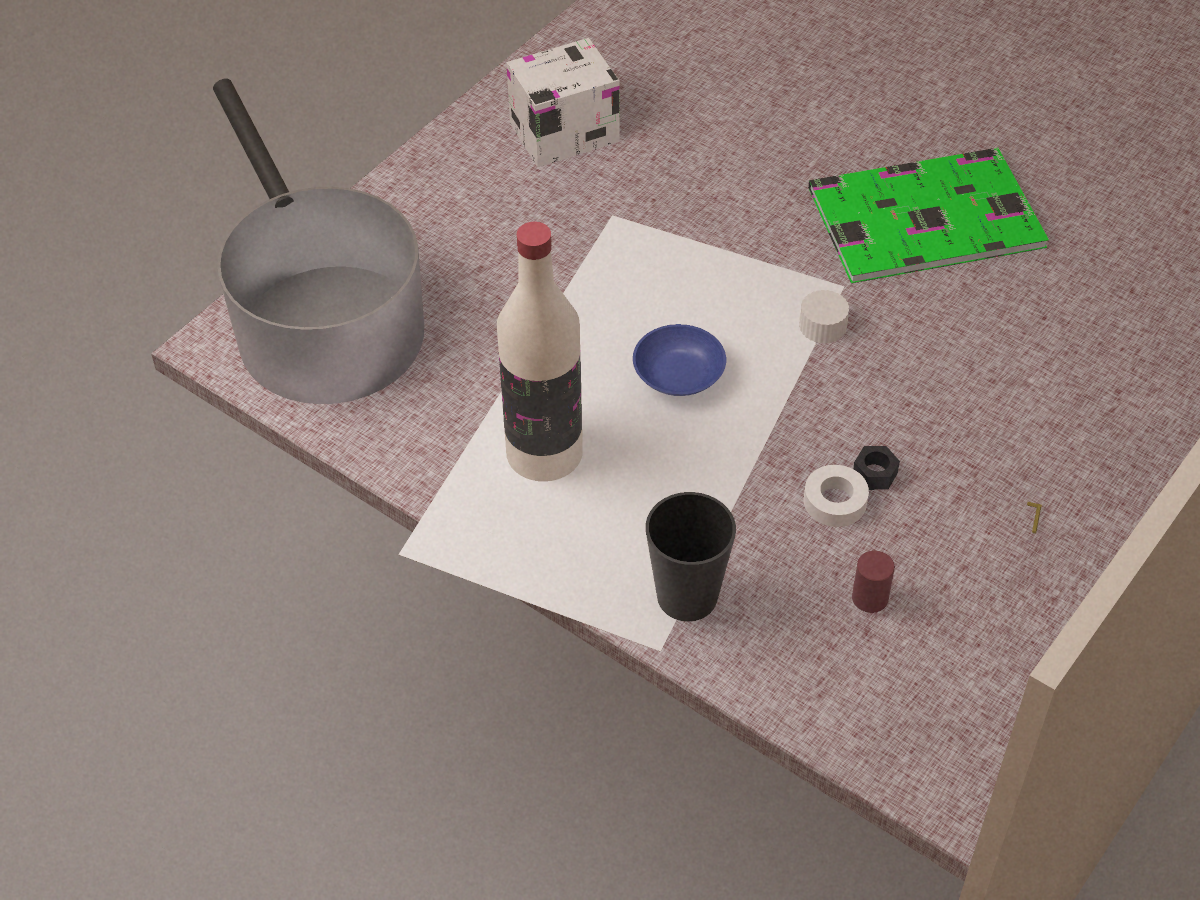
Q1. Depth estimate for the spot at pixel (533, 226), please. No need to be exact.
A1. 1.6 metres

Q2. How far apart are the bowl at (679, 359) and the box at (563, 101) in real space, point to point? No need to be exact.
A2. 0.3 metres

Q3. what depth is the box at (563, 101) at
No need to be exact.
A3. 2.1 metres

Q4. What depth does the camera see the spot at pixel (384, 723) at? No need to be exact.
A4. 2.6 metres

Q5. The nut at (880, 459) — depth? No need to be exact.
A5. 1.9 metres

